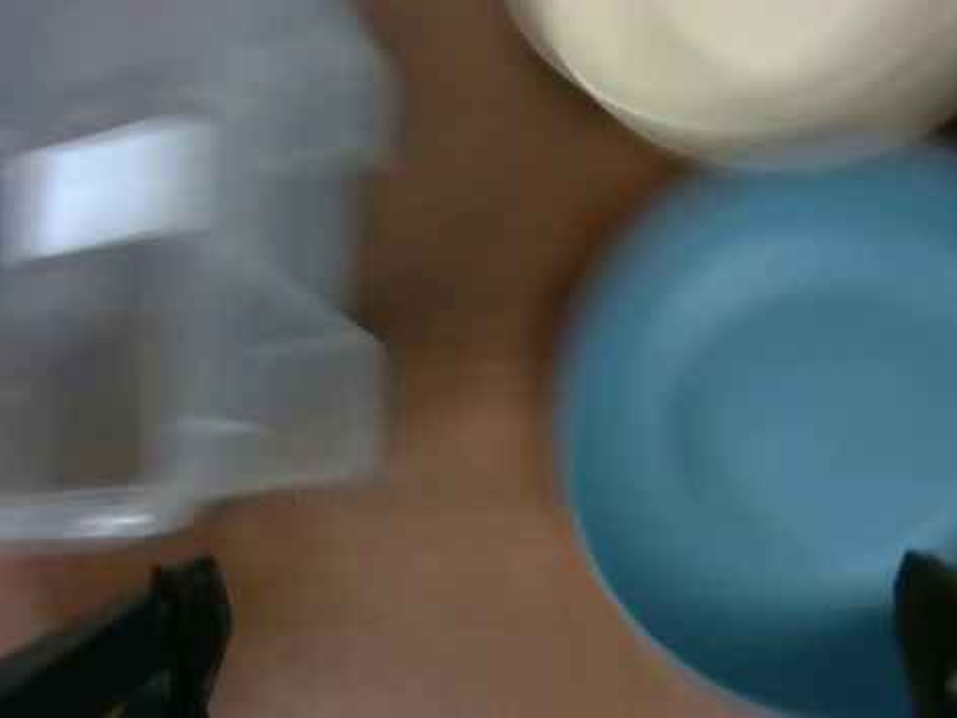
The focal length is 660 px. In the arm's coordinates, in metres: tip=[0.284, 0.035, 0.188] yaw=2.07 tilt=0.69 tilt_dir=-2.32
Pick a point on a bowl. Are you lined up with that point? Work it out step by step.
Bowl: pixel (872, 380)
Where the gripper would land if lowered vertically: (664, 529)
Offset right in the image: about 0.085 m
Offset up in the image: about 0.061 m
Image right, in the arm's axes = (cos(yaw), sin(yaw)) = (cos(2.07), sin(2.07)) = (-0.479, 0.878)
Image up, in the arm's axes = (-sin(yaw), cos(yaw)) = (-0.878, -0.479)
Move = offset right * image right + offset up * image up = 0.085 * (-0.479, 0.878) + 0.061 * (-0.878, -0.479) = (-0.094, 0.045) m
Target = tip + move = (0.284, 0.035) + (-0.094, 0.045) = (0.190, 0.080) m
Length of the move = sqrt((-0.094)^2 + 0.045^2) = 0.104 m
Lined up (within 0.02 m)? 0.104 >= 0.02, so no
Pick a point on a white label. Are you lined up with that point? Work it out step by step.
White label: pixel (115, 186)
Where the gripper would land if lowered vertically: (664, 529)
Offset right in the image: about -0.324 m
Offset up in the image: about 0.194 m
Image right, in the arm's axes = (cos(yaw), sin(yaw)) = (cos(2.07), sin(2.07)) = (-0.479, 0.878)
Image up, in the arm's axes = (-sin(yaw), cos(yaw)) = (-0.878, -0.479)
Move = offset right * image right + offset up * image up = -0.324 * (-0.479, 0.878) + 0.194 * (-0.878, -0.479) = (-0.015, -0.377) m
Target = tip + move = (0.284, 0.035) + (-0.015, -0.377) = (0.269, -0.342) m
Length of the move = sqrt((-0.015)^2 + (-0.377)^2) = 0.377 m
Lined up (within 0.02 m)? 0.377 >= 0.02, so no
